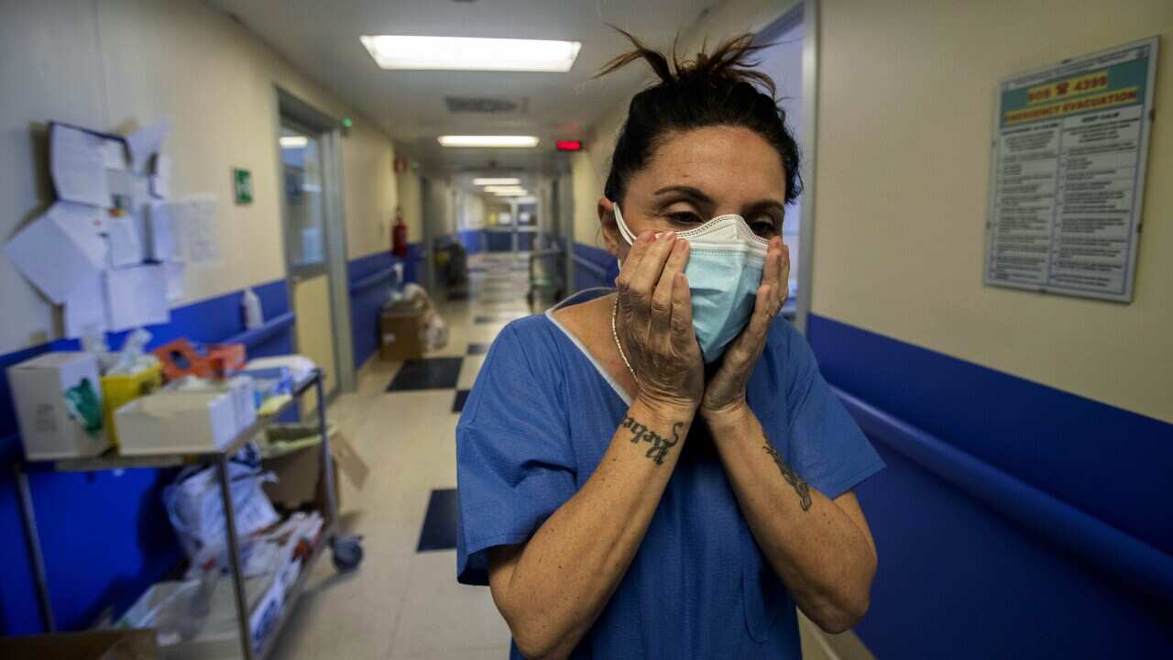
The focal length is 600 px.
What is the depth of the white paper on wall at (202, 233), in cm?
261.1
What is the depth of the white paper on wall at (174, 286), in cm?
236.3
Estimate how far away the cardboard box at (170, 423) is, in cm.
159.1
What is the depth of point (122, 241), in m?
2.002
